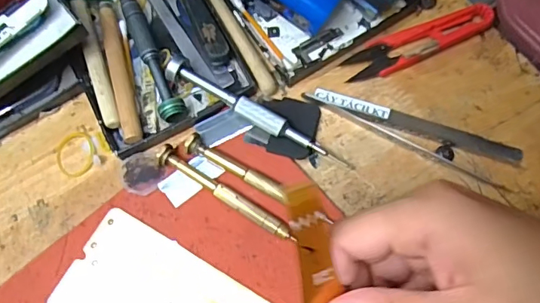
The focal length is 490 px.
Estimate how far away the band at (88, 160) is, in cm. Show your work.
Edges: (76, 131), (76, 177)
Physical size across the line of sight ≈ 2.9 cm
Size in the image = 177 − 131 = 46 px
Depth = focal length × physical size ÷ size in the image = 490 × 2.9 ÷ 46 = 30.9 cm
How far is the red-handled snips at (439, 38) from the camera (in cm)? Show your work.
Edges: (340, 65), (491, 7)
Physical size across the line of sight ≈ 10.4 cm
Size in the image = √((491 − 340)² + (65 − 7)²) = 162 px
Depth = focal length × physical size ÷ size in the image = 490 × 10.4 ÷ 162 = 31.5 cm
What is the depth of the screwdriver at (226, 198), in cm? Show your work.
Edges: (161, 150), (295, 241)
Physical size across the line of sight ≈ 9.6 cm
Size in the image = √((295 − 161)² + (241 − 150)²) = 162 px
Depth = focal length × physical size ÷ size in the image = 490 × 9.6 ÷ 162 = 29.0 cm
